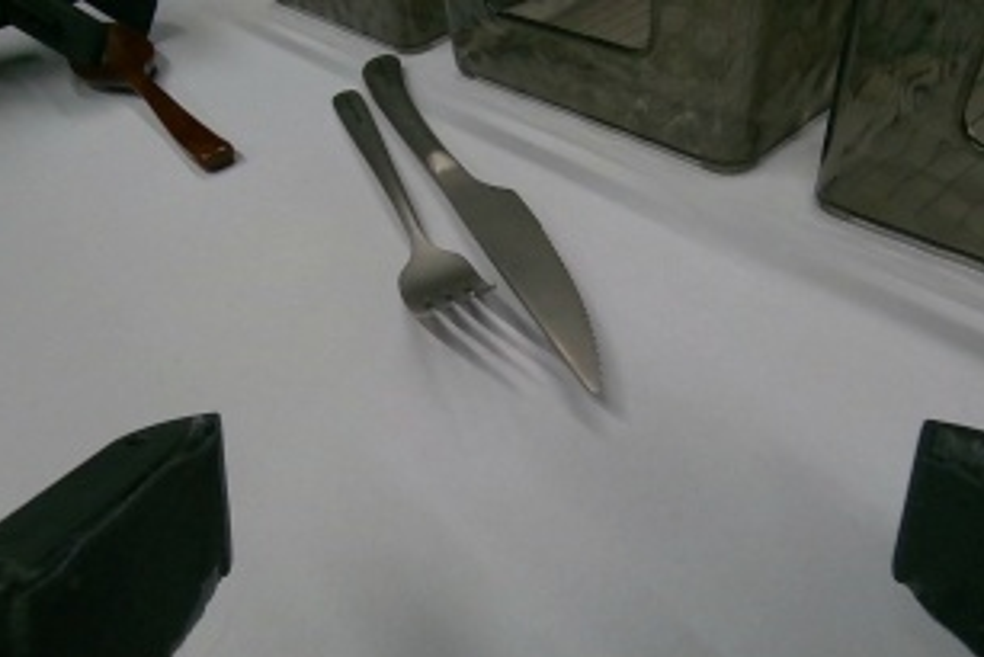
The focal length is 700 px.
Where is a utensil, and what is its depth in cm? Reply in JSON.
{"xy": [498, 216], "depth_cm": 22.1}
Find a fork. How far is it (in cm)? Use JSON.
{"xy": [440, 280], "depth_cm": 20.7}
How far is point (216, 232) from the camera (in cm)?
25.2
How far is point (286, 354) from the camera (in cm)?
20.1
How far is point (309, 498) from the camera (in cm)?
16.5
